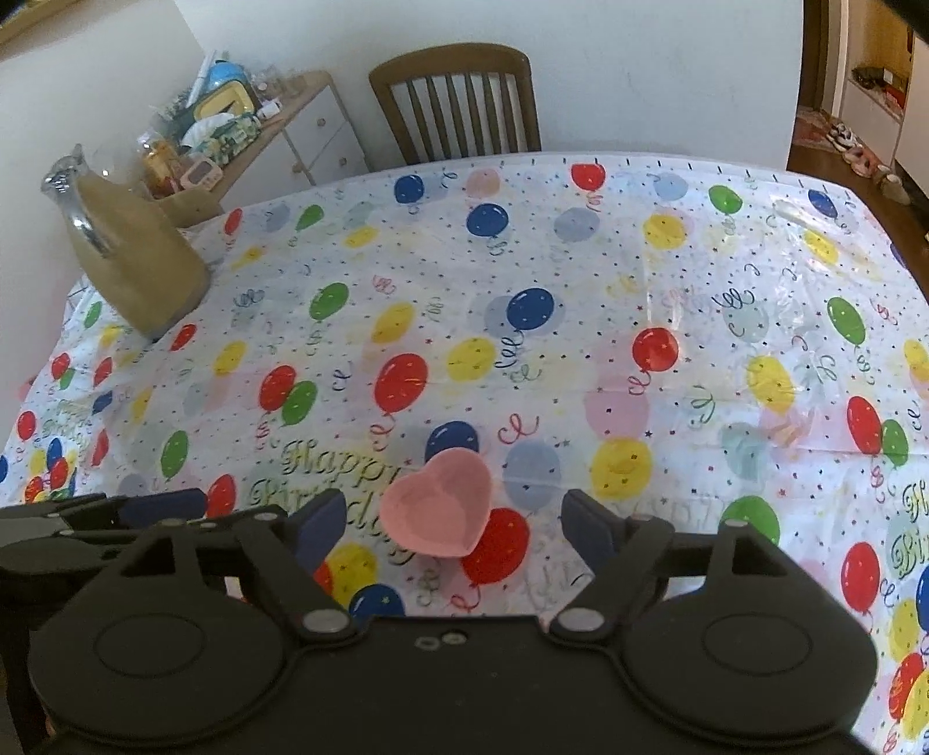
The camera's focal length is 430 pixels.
[request] Let me know whether the pink heart-shaped dish @ (436,509) exceeds 10 cm in width.
[reply] no
[request] Where along the depth axis is the gold jug @ (130,250), counting from the camera?
[reply] 40.1 cm
[request] Estimate how far the pink heart-shaped dish @ (436,509) lies from the gold jug @ (130,250) in the physical scene.
[reply] 48.0 cm
